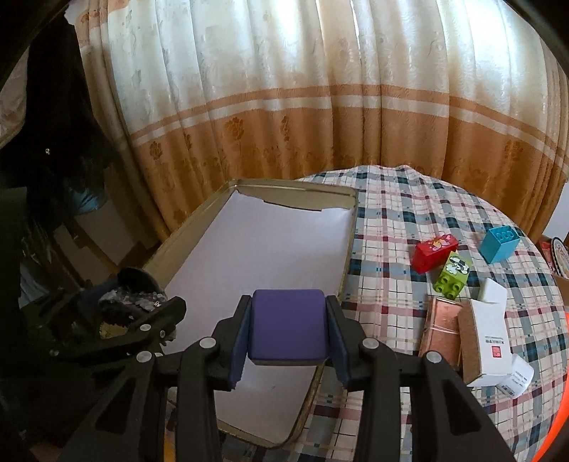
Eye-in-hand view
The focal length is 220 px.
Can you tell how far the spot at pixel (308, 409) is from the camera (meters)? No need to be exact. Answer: 0.11
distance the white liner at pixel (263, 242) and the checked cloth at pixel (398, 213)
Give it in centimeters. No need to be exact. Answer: 21
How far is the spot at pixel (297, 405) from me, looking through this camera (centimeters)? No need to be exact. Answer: 13
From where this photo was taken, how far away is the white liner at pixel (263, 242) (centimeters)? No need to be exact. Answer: 27
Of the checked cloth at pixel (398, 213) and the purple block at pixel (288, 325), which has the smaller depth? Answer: purple block
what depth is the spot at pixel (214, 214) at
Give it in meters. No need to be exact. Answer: 0.31
